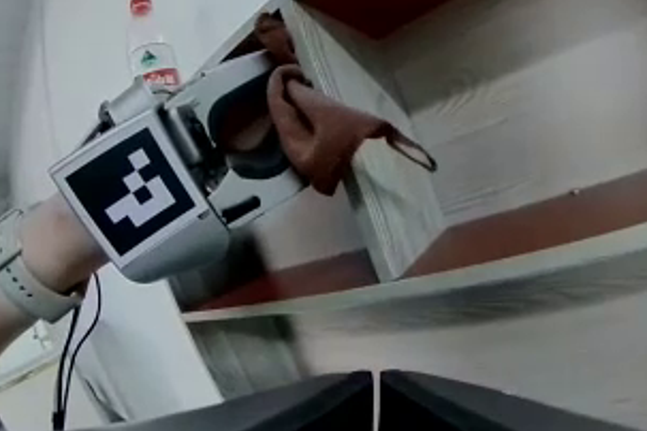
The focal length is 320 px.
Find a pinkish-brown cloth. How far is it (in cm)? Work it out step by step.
Location: (319, 129)
Opposite edges: (314, 186), (359, 111)
Size in pixels = sqrt((359 - 314)^2 + (186 - 111)^2) = 87 px
Real size ≈ 5.0 cm
Distance from the camera = focal length * real size / size in pixels = 320 * 5.0 / 87 = 18.4 cm
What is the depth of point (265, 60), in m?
0.202
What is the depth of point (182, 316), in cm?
36.2
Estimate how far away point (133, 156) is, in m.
0.122
